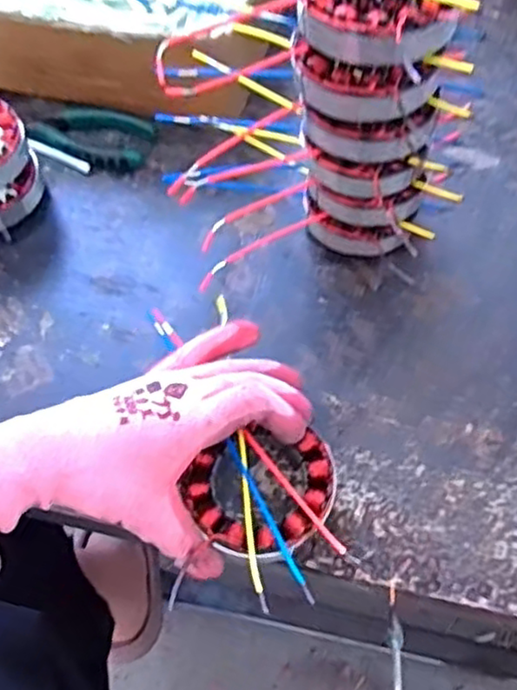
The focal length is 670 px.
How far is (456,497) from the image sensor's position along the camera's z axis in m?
0.40

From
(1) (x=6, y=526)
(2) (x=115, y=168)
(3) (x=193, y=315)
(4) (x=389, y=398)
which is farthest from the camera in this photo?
(2) (x=115, y=168)

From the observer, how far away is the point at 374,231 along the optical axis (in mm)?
476

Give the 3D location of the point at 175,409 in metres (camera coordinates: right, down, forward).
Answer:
(-0.041, 0.034, 0.357)

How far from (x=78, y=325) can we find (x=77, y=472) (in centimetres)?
16.7

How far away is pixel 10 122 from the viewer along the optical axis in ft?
1.62

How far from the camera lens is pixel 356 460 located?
420 mm

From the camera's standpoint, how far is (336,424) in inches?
17.12

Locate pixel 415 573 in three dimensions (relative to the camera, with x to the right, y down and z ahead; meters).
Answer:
(0.094, 0.135, 0.382)

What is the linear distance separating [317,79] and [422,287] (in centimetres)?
17.7

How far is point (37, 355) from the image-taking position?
47.4 cm

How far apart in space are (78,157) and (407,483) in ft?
1.17

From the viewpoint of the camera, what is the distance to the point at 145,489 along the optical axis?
355 mm

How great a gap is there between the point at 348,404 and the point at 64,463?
0.19 metres

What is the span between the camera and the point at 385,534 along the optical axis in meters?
0.40

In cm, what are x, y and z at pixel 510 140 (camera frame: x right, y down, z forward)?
(21.9, -17.6, 55.6)

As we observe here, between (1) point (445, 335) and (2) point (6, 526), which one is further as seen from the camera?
(1) point (445, 335)

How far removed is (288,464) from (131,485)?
4.35 inches

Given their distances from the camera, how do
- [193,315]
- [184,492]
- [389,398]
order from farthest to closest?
[193,315], [389,398], [184,492]

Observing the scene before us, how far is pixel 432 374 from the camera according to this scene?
1.476 ft

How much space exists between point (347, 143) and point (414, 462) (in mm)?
203

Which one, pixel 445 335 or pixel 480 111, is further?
pixel 480 111
